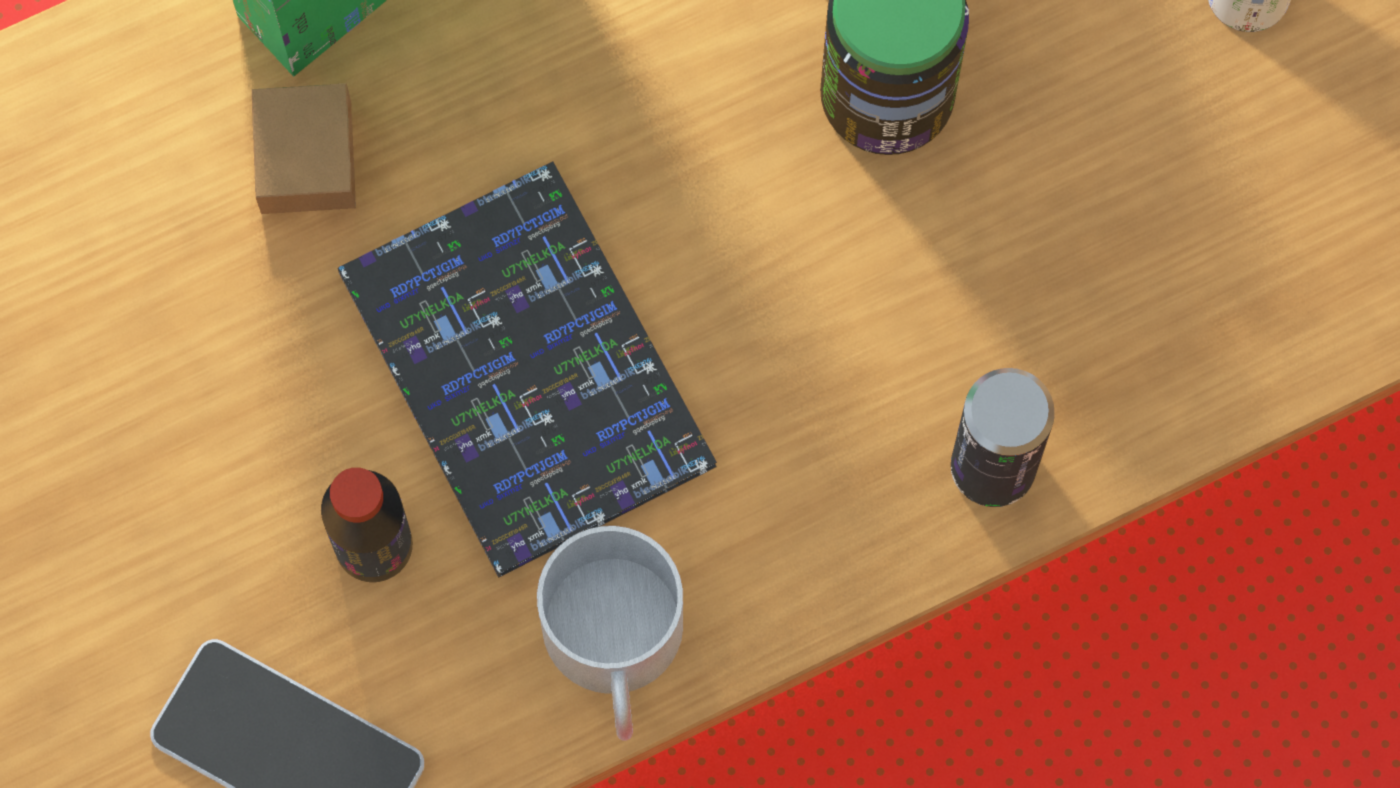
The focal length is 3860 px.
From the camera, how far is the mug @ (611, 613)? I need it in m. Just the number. 2.36
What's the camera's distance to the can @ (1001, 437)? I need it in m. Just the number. 2.25
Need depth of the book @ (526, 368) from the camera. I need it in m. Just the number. 2.39
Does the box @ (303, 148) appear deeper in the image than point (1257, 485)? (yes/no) no
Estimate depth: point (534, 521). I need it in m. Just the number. 2.36
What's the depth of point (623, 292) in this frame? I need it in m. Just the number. 2.40
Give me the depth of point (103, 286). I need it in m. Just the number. 2.42
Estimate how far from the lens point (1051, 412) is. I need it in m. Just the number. 2.26
